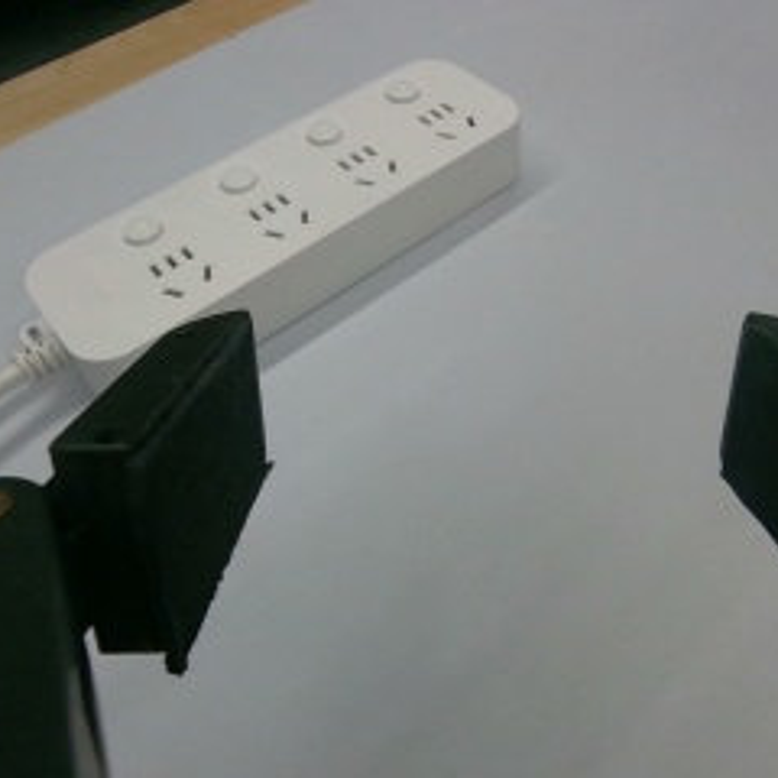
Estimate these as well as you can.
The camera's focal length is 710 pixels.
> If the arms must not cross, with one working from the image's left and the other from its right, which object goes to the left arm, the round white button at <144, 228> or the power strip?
the round white button
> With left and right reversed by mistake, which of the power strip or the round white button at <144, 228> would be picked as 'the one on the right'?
the round white button
